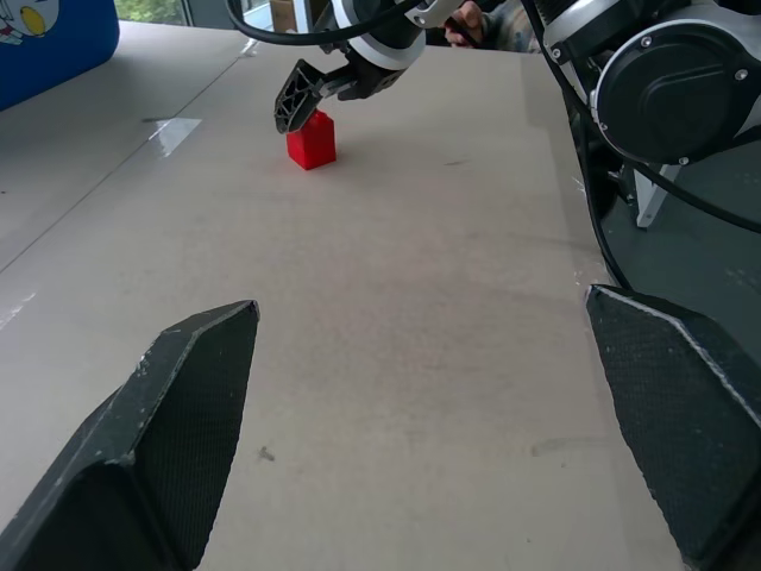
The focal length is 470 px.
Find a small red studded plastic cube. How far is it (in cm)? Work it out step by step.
Location: (313, 143)
Edge pixels: (294, 160), (333, 129)
Apparent size = √((333 − 294)² + (160 − 129)²) = 50 px
Physical size ≈ 4.1 cm
Depth = focal length × physical size ÷ apparent size = 470 × 4.1 ÷ 50 = 38.5 cm
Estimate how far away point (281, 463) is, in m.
0.206
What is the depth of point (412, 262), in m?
0.306
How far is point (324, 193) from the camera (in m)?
0.364
